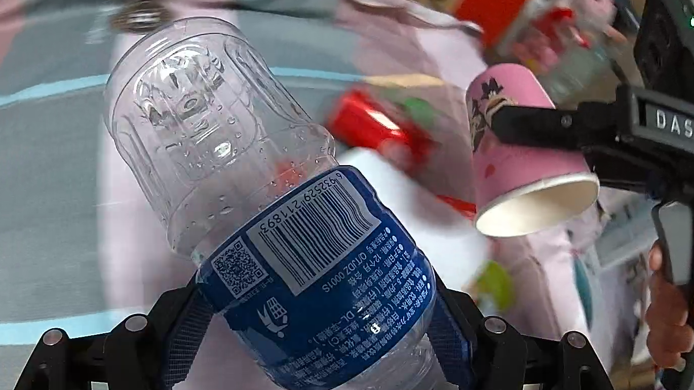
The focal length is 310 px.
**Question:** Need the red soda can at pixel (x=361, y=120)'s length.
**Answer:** 9.2 centimeters.

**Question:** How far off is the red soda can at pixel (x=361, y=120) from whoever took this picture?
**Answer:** 25.6 centimeters.

